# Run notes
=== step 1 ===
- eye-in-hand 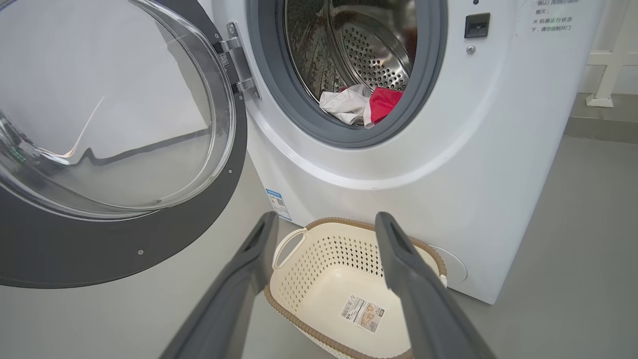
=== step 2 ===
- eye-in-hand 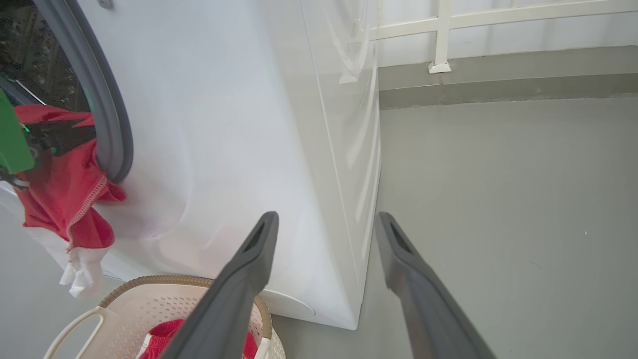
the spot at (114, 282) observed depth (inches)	23
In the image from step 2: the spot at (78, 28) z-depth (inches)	6
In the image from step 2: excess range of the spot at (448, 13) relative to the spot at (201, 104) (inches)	27
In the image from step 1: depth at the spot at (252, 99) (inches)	22
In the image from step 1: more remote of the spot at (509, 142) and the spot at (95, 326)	spot at (95, 326)
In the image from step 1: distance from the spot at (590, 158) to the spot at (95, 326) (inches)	63
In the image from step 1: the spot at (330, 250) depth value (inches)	24
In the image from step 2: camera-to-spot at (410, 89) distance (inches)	36
